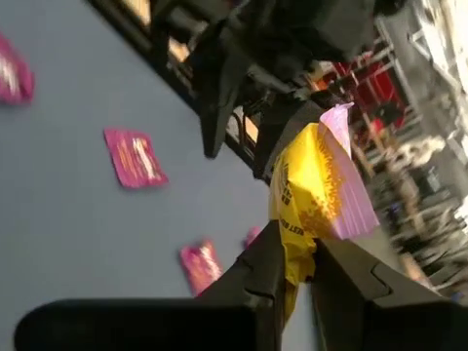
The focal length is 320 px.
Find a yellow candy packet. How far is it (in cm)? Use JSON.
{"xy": [319, 205], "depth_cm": 9.4}
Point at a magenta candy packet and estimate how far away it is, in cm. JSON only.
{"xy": [200, 261], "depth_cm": 42.1}
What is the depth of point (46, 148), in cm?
31.5
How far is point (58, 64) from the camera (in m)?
0.38
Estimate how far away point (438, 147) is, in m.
3.65
